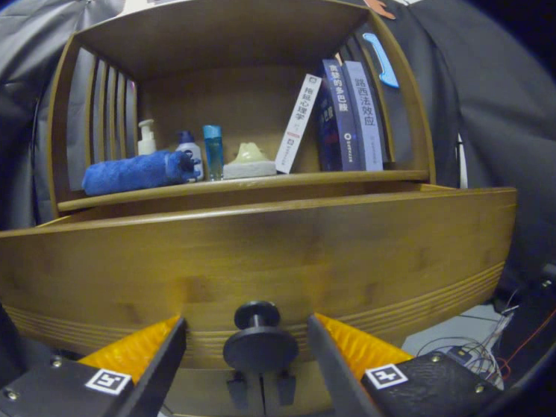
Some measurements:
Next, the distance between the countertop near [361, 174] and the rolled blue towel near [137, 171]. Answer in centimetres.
30.5 cm

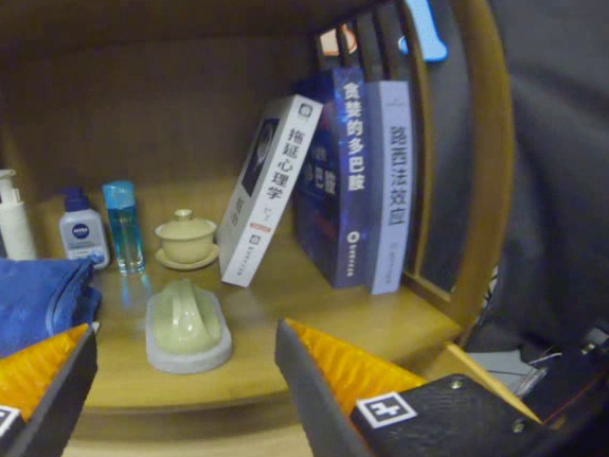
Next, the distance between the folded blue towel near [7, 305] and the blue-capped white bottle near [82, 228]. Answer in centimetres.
19.7 cm

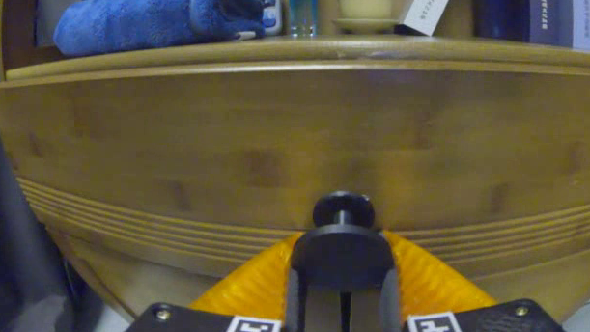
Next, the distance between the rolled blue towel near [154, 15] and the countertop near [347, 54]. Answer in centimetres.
15.5 cm

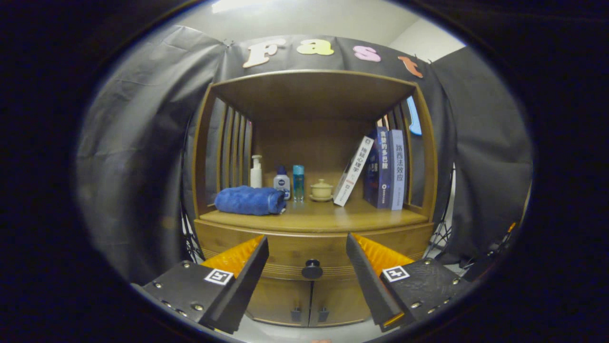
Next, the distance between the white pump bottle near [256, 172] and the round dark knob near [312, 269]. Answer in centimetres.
42.6 cm

